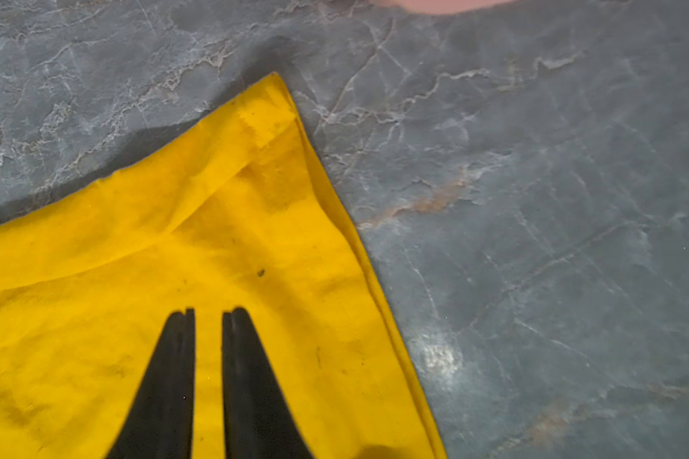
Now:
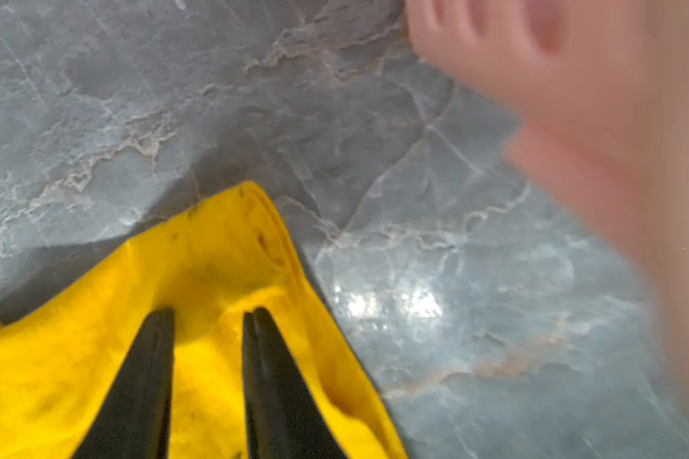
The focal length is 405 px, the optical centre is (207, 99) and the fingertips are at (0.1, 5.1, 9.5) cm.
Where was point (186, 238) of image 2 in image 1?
[236, 116]
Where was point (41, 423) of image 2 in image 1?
[141, 231]
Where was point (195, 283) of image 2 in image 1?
[241, 141]
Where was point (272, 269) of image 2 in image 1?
[287, 132]
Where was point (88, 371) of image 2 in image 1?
[169, 204]
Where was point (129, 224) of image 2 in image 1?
[200, 111]
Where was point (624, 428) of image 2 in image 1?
[509, 245]
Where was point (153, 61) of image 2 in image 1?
[222, 9]
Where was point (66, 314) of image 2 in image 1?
[162, 160]
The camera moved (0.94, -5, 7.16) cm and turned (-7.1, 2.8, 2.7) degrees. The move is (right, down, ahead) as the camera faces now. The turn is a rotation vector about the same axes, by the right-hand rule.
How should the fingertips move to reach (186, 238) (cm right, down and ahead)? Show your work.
Same point in image 1: (236, 116)
Lens distortion: small
Corrected for the turn = (236, 116) rotated by (7.1, -2.8, -2.7) degrees = (216, 65)
Disparity in y = 65 − 238 = -173 px
Pixels from centre = 65 − 99 = -34 px
Depth = (focal length × move down − pixels from centre × move ahead) / disparity = (405 × (-5) − (-34) × 7.16) / (-173) = (-2025 − (-243.44)) / (-173) = -1781.56 / (-173) = 10.3 cm
Right of the camera ≈ -0.5 cm
Down from the camera ≈ 3.3 cm
Offset = (right, down, depth) − fingertips = (-0.5, 3.3, 10.3) − (0.1, 5.1, 9.5) = (-0.6, -1.8, 0.8) cm
Is that point where the fingertips would close? maybe
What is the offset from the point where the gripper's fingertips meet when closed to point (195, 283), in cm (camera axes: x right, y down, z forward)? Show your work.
Same point in image 1: (241, 141)
Lens distortion: small
Corrected for the turn = (241, 141) rotated by (7.1, -2.8, -2.7) degrees = (222, 89)
Disparity in y = 89 − 283 = -194 px
Pixels from centre = 89 − 99 = -10 px
Depth = (focal length × move down − pixels from centre × move ahead) / disparity = (405 × (-5) − (-10) × 7.16) / (-194) = (-2025 − (-71.6)) / (-194) = -1953.4 / (-194) = 10.1 cm
Right of the camera ≈ -0.3 cm
Down from the camera ≈ 4.3 cm
Offset = (right, down, depth) − fingertips = (-0.3, 4.3, 10.1) − (0.1, 5.1, 9.5) = (-0.4, -0.8, 0.6) cm
Is that point where the fingertips would close? maybe
